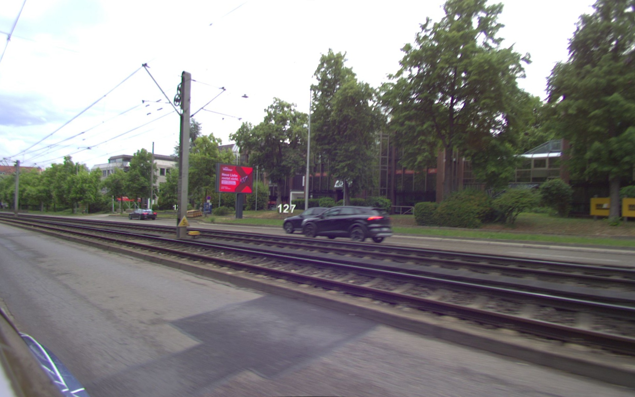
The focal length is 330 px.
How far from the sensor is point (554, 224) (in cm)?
1932

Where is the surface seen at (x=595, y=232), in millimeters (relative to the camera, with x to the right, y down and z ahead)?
(14632, 1777, 17071)

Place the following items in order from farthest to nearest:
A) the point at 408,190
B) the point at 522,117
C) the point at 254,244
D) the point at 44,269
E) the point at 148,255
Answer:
the point at 408,190, the point at 522,117, the point at 254,244, the point at 148,255, the point at 44,269

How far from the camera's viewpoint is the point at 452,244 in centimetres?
1588

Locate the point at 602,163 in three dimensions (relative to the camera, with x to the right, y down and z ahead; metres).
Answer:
(14.96, -1.70, 17.02)

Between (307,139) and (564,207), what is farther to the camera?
(307,139)

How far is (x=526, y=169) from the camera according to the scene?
1259 inches

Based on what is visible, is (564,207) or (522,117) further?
(564,207)

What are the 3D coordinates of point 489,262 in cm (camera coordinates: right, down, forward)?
(457, 164, 854)

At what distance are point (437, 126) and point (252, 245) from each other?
18.1 m

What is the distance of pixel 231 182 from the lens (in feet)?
107

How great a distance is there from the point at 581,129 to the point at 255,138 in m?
26.0

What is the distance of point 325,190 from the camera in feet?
134

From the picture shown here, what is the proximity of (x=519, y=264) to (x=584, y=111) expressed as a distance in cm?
1486

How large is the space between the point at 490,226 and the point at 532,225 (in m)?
2.24

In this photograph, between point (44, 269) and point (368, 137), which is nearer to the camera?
point (44, 269)

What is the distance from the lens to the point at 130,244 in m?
14.0

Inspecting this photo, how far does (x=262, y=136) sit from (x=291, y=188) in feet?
76.0

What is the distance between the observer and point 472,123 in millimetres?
20555

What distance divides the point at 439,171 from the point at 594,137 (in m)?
13.7

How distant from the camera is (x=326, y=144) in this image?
91.3 feet

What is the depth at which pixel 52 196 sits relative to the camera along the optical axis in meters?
74.1

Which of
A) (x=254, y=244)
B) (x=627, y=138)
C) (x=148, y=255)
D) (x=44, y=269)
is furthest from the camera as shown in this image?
(x=627, y=138)
